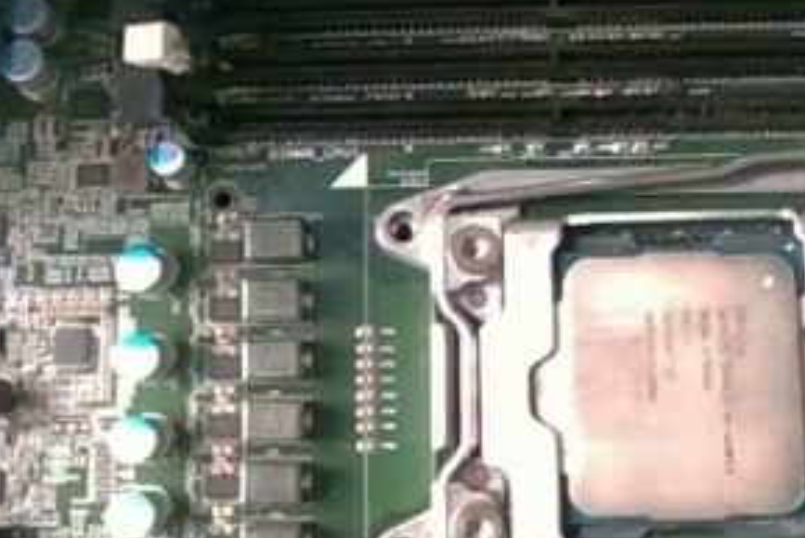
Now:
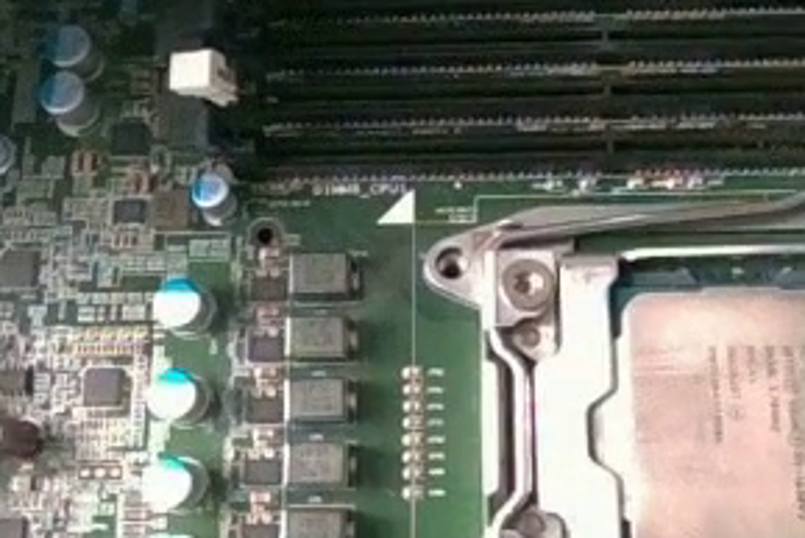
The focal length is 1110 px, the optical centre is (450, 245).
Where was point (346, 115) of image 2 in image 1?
[301, 80]
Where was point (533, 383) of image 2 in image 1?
[478, 344]
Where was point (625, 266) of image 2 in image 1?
[568, 230]
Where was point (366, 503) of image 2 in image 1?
[321, 455]
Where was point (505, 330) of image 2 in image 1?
[452, 293]
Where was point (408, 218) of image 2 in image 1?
[360, 182]
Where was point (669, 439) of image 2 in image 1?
[607, 397]
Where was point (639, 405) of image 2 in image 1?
[579, 365]
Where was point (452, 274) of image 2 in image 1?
[403, 237]
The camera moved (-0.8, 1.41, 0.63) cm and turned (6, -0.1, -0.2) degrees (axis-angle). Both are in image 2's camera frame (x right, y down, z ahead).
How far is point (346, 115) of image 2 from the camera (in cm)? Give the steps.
Same point in image 1: (301, 80)
Lens distortion: small
Without the rotation = (301, 80) rotated by (-6, 0.1, 0.2) degrees = (305, 197)
Parallax in y = 197 - 115 = 82 px
Pixels from centre = 197 - 245 = -48 px
Depth = (focal length × move down - pixels from centre × move ahead) / parallax = (1110 × 1.41 - (-48) × 0.63) / 82 = (1565.1 - (-30.24)) / 82 = 1595.34 / 82 = 19.5 cm
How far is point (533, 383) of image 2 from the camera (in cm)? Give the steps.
Same point in image 1: (478, 344)
Lens distortion: small
Without the rotation = (478, 344) rotated by (-6, 0.1, 0.2) degrees = (480, 463)
Parallax in y = 463 - 383 = 80 px
Pixels from centre = 463 - 245 = 218 px
Depth = (focal length × move down - pixels from centre × move ahead) / parallax = (1110 × 1.41 - 218 × 0.63) / 80 = (1565.1 - 137.34) / 80 = 1427.76 / 80 = 17.8 cm
